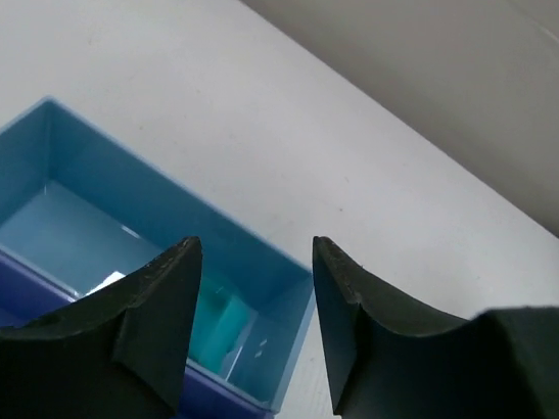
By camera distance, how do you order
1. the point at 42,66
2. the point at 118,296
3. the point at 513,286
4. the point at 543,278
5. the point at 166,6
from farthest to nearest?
the point at 543,278, the point at 513,286, the point at 166,6, the point at 42,66, the point at 118,296

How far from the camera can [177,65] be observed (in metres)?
0.342

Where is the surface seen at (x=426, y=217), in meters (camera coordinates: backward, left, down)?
(-0.400, -0.146, 0.008)

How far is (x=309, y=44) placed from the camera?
50.1cm

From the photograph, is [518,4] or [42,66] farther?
[518,4]

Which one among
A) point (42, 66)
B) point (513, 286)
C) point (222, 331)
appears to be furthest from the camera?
point (513, 286)

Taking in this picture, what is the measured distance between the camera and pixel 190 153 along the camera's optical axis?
0.992ft

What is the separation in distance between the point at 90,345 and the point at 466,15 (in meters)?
0.479

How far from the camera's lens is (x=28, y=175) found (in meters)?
0.213

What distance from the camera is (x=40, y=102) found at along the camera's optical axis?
0.185 m

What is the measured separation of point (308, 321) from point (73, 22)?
0.296 m

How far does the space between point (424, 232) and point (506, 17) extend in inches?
9.38

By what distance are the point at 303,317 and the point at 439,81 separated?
38.9 cm

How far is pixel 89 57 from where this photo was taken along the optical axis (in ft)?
0.992

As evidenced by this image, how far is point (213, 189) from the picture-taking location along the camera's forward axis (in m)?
0.296

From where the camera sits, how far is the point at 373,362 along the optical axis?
6.1 cm

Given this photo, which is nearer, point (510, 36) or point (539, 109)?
point (510, 36)

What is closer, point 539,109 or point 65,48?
point 65,48

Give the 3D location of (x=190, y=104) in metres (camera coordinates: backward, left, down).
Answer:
(-0.327, 0.074, -0.087)

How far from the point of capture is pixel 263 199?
12.33 inches

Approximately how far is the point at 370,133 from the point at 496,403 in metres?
0.410

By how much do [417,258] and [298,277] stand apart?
18.4 cm

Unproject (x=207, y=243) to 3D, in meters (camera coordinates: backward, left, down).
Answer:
(-0.228, 0.041, 0.019)
